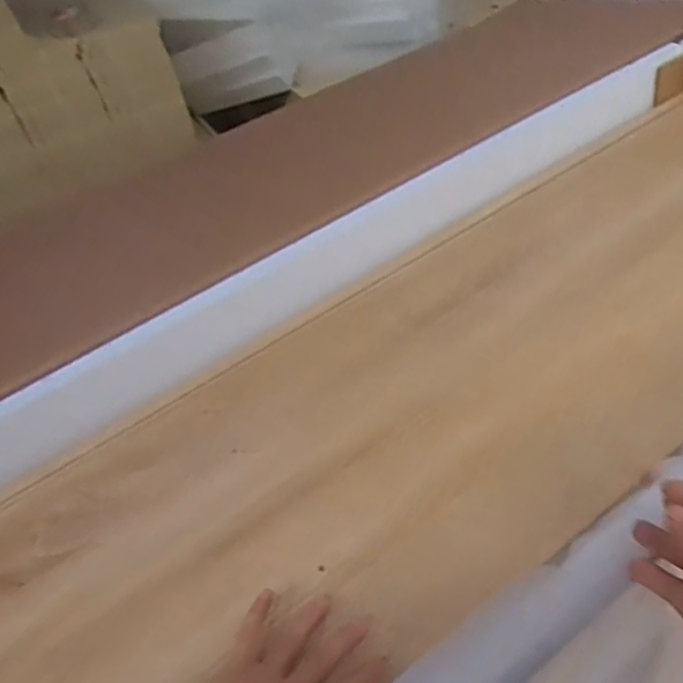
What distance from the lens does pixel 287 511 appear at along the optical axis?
1.991 ft

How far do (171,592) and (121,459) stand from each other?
15.8 cm

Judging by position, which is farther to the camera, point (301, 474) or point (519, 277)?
point (519, 277)

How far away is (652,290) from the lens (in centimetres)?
70.0

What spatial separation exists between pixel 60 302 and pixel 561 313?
77.2 cm

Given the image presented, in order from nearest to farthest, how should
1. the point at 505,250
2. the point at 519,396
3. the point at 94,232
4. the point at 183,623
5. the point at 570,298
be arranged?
the point at 183,623
the point at 519,396
the point at 570,298
the point at 505,250
the point at 94,232

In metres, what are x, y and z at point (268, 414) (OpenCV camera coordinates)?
(-0.070, 0.077, 0.683)

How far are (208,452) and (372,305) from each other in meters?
0.245

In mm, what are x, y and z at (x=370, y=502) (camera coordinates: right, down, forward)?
(29, 148, 589)

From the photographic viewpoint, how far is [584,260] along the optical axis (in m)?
0.748

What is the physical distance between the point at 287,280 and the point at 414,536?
0.335 meters

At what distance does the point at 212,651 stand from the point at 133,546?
0.132m

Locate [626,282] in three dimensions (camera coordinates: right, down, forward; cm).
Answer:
(32.9, -6.7, 71.3)

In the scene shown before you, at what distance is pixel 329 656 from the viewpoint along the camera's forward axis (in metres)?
0.495

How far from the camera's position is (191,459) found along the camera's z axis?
661 mm

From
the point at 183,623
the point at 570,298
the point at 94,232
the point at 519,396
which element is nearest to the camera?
the point at 183,623

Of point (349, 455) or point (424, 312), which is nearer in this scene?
point (349, 455)

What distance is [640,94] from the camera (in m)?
0.920

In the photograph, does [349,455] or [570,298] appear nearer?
[349,455]

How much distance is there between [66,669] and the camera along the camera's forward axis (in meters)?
0.553

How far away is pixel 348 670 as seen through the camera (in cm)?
48.8

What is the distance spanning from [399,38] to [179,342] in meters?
1.570

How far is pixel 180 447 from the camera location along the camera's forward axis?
673 mm
